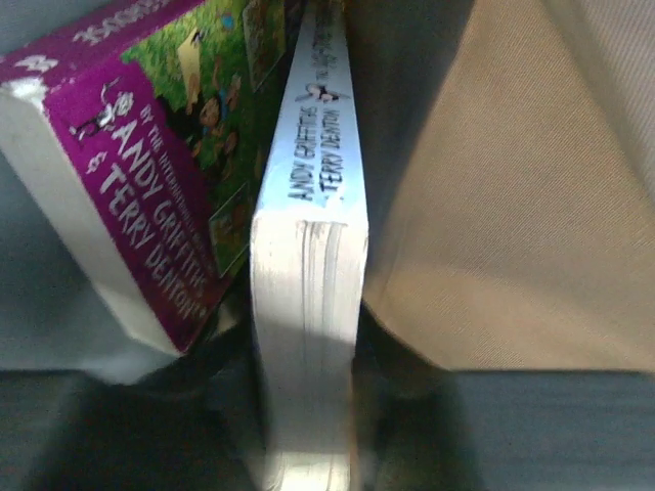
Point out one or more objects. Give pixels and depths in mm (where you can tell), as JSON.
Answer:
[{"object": "purple paperback", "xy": [124, 195]}, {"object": "white-spined paperback", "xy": [308, 257], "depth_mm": 82}]

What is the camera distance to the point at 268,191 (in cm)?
8.5

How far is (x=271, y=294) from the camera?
3.42 inches

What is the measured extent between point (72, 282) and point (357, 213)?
13.5cm

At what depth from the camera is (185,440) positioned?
55 mm

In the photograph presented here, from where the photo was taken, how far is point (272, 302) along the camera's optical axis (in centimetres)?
8.8

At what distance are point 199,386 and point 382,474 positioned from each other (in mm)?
34

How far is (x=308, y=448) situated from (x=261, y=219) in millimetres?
72

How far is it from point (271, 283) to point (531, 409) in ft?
0.202

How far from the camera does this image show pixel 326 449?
11.4 cm

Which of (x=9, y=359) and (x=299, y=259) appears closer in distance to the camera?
(x=299, y=259)

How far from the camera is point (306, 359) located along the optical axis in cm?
9.5

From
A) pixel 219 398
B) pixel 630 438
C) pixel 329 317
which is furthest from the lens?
pixel 329 317

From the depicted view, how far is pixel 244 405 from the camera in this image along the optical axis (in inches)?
3.40

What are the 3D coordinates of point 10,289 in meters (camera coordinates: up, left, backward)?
(-0.013, 0.109, -0.135)

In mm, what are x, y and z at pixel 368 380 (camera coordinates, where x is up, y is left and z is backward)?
(-24, -7, -73)

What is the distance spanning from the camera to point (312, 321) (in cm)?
9.0

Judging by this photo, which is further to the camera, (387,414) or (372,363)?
(372,363)
